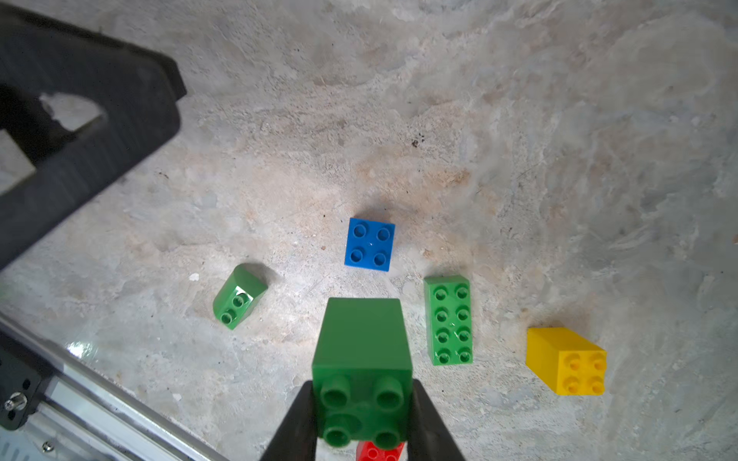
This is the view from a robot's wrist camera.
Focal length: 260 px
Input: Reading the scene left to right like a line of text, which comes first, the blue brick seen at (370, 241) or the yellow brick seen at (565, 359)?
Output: The blue brick.
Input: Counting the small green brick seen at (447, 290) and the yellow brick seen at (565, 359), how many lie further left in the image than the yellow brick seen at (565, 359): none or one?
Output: One.
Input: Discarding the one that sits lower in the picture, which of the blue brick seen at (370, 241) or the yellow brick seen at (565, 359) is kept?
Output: The blue brick.
